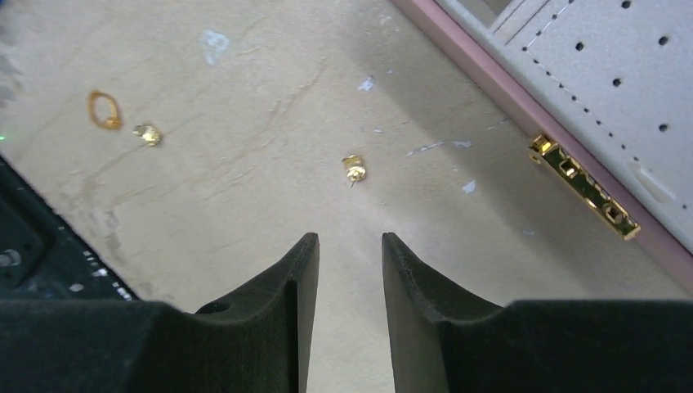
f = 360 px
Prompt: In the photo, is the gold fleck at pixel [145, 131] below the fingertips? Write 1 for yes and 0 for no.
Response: 0

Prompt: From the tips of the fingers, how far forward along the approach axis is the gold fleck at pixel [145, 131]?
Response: Around 3.3in

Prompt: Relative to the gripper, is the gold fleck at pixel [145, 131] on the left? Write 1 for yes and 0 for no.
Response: 1

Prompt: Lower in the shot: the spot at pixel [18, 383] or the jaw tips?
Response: The spot at pixel [18, 383]

